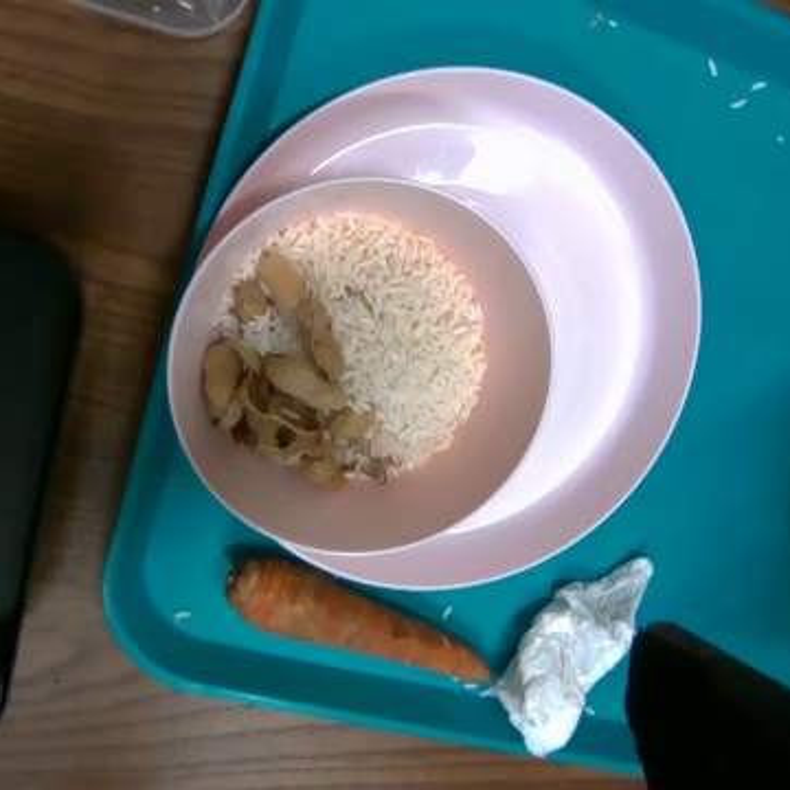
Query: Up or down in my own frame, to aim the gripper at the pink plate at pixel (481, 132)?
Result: Move the gripper up.
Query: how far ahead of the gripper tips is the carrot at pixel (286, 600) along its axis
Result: 5.2in or so.
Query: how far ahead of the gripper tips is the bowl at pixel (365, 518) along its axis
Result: 5.3in or so.
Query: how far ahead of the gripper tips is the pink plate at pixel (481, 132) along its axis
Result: 7.5in or so.
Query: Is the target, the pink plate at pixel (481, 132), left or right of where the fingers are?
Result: Right!
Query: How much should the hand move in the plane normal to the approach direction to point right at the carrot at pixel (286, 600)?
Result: The gripper should go 0.4in left and 4.4in down.
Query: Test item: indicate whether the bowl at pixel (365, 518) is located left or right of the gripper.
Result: Easy: right.
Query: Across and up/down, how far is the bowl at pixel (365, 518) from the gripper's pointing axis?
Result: Move 0.7in right and 2.9in down.
